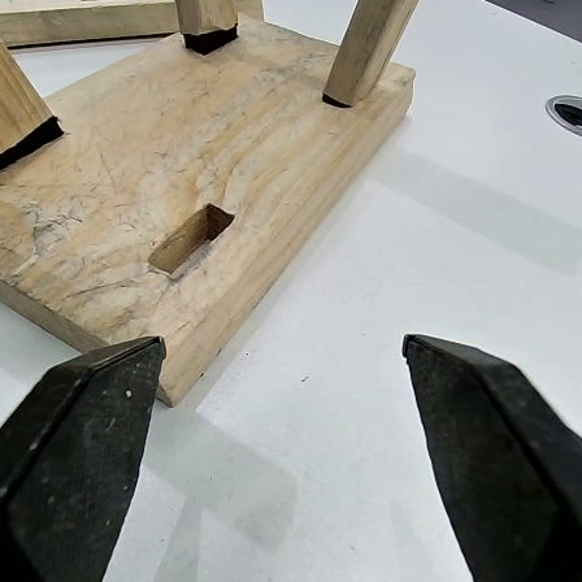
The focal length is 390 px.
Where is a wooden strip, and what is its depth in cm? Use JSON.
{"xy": [385, 9], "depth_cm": 17.1}
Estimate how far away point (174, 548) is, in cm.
11.3
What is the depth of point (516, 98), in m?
0.280
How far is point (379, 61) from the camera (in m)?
0.192
